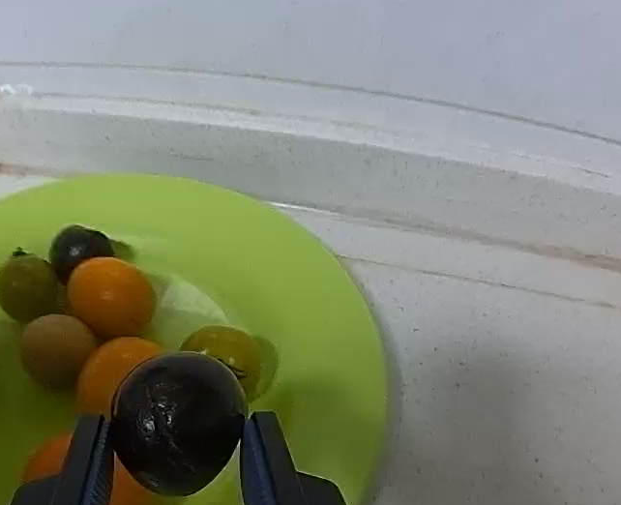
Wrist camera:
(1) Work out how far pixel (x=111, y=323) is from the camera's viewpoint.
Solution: 20.9 cm
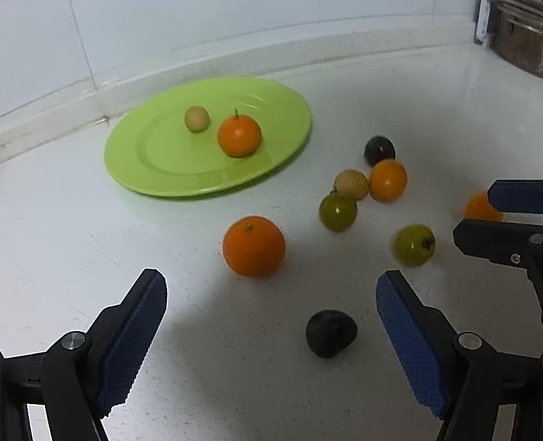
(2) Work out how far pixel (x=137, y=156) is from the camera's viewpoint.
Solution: 31.0 cm
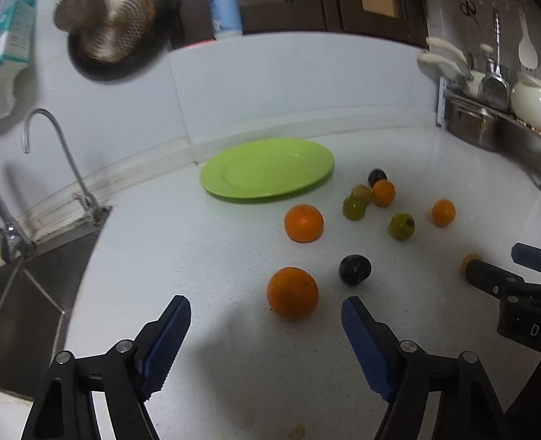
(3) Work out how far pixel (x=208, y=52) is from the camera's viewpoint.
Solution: 35.8 cm
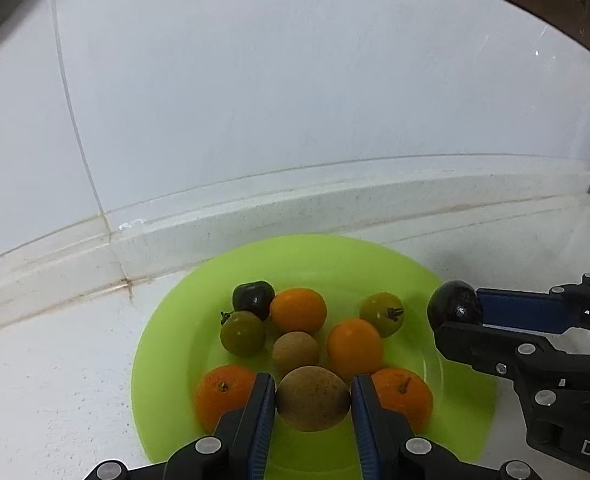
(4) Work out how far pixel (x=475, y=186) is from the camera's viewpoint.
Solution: 33.2 cm
